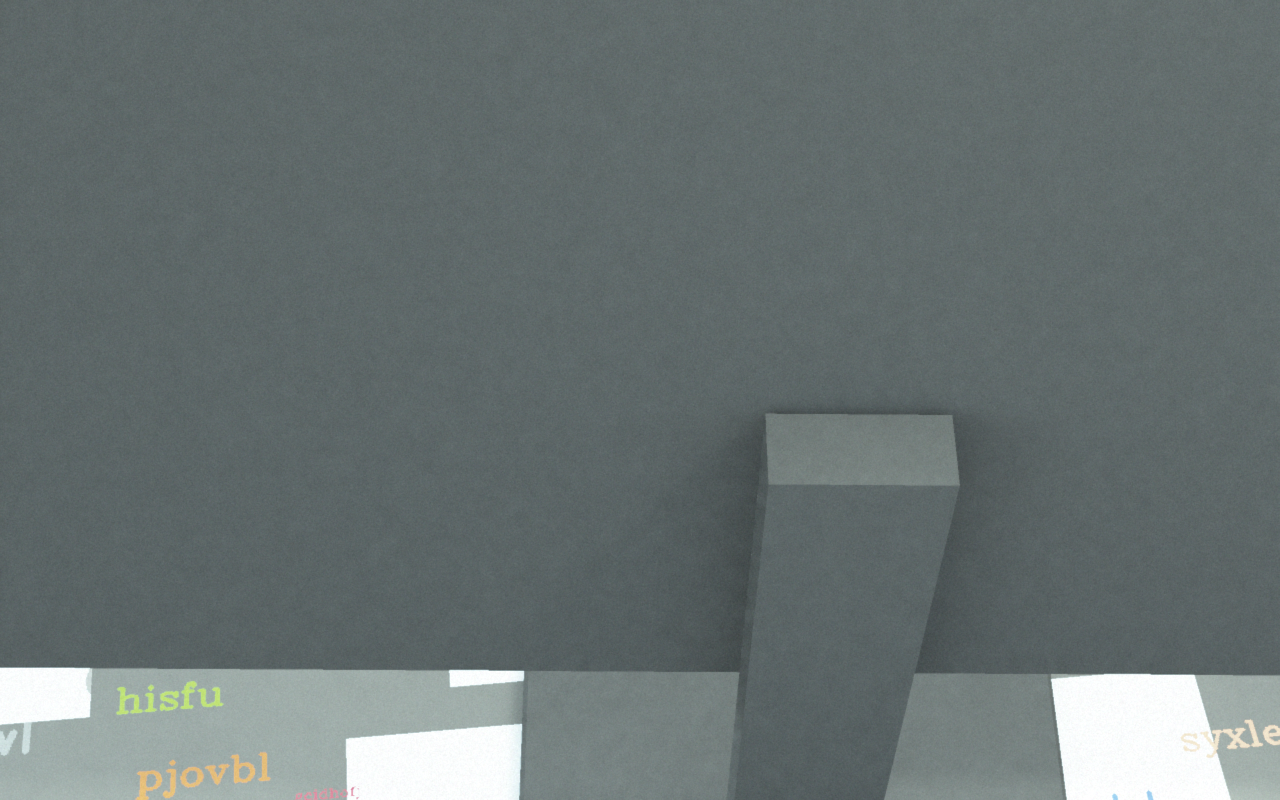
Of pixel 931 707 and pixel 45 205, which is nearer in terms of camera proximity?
pixel 45 205

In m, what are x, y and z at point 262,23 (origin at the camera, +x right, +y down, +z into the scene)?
(-0.089, -0.088, 0.489)

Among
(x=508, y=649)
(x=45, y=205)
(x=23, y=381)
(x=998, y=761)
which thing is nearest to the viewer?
(x=45, y=205)

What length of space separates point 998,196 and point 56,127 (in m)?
0.239

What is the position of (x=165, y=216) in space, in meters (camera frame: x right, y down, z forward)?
(-0.124, -0.048, 0.544)

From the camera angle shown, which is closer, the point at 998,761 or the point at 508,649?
the point at 508,649

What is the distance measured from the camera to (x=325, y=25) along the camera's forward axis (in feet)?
1.606

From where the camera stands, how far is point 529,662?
29.00 inches

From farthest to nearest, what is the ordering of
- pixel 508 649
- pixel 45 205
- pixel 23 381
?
pixel 508 649 > pixel 23 381 > pixel 45 205

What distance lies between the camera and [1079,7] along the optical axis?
0.485m

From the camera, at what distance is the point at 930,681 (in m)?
0.866

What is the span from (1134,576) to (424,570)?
235 millimetres

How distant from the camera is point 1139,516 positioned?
660 millimetres

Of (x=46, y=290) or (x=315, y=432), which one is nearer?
(x=46, y=290)

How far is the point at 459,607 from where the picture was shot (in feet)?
2.316

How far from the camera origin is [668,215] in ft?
1.784

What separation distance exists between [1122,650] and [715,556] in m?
0.157

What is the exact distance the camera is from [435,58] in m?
0.498

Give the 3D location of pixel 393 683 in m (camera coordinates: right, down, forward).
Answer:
(-0.103, 0.119, 0.874)

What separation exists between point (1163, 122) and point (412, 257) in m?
0.197

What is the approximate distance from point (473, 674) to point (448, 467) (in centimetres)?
25.7

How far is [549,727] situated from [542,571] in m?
0.181

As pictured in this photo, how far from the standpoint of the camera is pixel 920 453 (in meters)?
0.605
